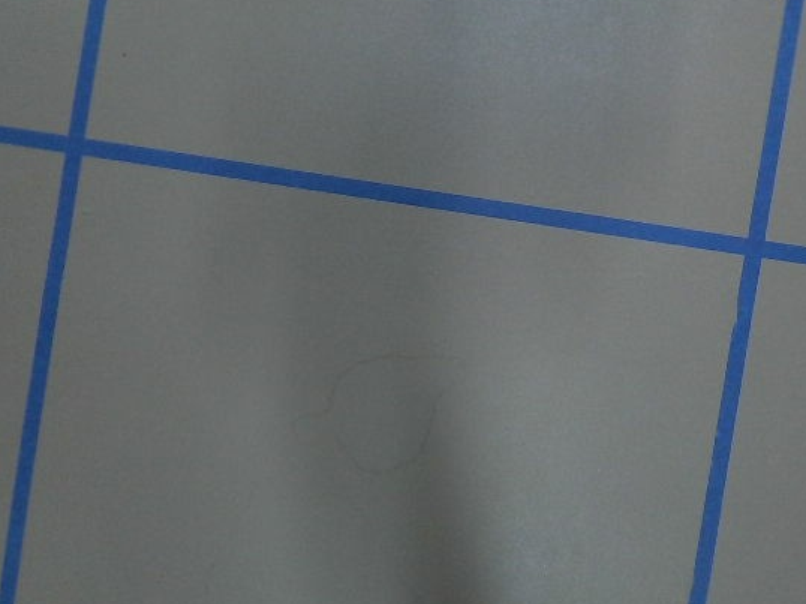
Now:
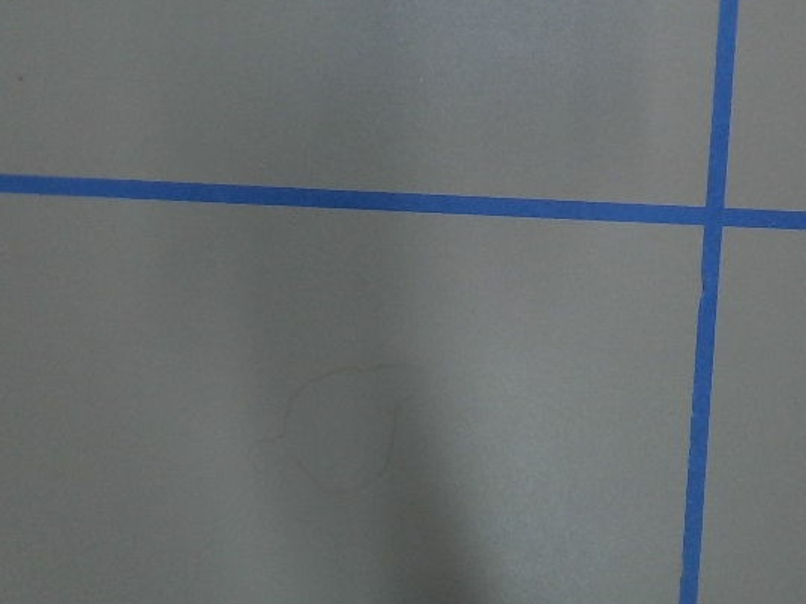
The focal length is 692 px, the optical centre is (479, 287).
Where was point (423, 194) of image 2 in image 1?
[482, 198]
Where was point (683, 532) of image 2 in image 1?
[697, 546]
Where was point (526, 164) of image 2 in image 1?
[582, 180]
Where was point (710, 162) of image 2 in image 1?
[756, 196]
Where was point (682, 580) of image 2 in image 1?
[691, 592]
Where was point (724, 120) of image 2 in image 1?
[772, 158]
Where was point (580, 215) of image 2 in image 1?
[628, 233]
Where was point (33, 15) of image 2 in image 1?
out of view
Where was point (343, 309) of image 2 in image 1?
[396, 298]
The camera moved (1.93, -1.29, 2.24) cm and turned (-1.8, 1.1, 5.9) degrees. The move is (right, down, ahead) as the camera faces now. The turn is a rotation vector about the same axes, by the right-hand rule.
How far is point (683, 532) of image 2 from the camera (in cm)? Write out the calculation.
Match in image 1: (697, 546)
Lens distortion: small
With the camera's turn undone = (697, 546) rotated by (1.8, -1.1, -5.9) degrees = (704, 497)
Shift in y = 497 - 532 = -35 px
Pixels from centre = 497 - 287 = 210 px
Depth = (focal length · move down - pixels from centre · move ahead) / shift = (692 · (-1.29) - 210 · 2.24) / (-35) = (-892.68 - 470.4) / (-35) = -1363.08 / (-35) = 38.9 cm
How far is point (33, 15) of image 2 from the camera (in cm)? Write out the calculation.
Match in image 1: out of view, so can't triangulate
Depth by eye ≈ 37.2 cm
